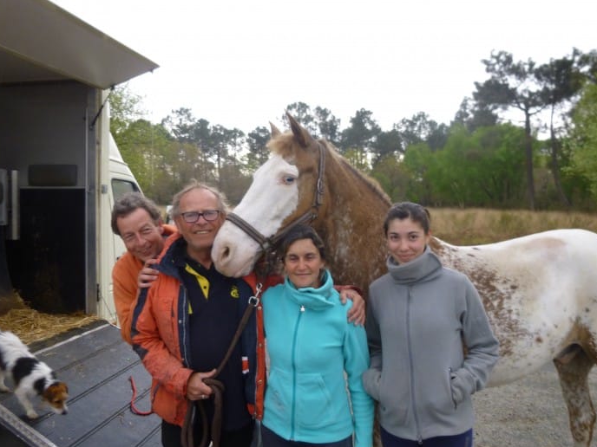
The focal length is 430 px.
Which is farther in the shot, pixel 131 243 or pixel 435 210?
pixel 435 210

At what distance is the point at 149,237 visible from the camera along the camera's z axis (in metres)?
2.01

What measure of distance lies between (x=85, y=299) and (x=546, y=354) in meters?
4.18

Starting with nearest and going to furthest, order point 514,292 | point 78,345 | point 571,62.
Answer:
1. point 514,292
2. point 78,345
3. point 571,62

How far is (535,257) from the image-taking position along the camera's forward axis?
99.9 inches

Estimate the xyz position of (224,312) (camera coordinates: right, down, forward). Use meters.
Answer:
(-0.30, 0.37, 1.79)

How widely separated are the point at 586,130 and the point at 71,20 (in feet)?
63.0

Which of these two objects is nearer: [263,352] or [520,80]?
[263,352]

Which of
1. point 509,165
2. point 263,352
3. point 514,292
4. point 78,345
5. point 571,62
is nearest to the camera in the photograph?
point 263,352

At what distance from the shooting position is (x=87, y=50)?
3.47 meters

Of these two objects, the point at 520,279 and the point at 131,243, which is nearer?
the point at 131,243

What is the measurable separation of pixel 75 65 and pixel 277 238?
9.63ft

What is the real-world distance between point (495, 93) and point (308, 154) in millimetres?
27850

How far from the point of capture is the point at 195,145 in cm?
2242

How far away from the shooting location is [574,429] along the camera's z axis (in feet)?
9.78

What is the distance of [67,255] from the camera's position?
453 centimetres

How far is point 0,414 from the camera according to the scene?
2.62 m

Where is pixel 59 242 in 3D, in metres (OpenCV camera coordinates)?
(-2.47, 0.20, 4.54)

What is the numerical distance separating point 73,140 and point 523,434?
5.08 meters

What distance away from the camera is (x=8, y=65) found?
408 centimetres

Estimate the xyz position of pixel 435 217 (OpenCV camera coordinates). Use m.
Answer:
(4.99, -0.24, 15.57)

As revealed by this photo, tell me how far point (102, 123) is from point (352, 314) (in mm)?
3801

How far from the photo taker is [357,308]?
1.72 m
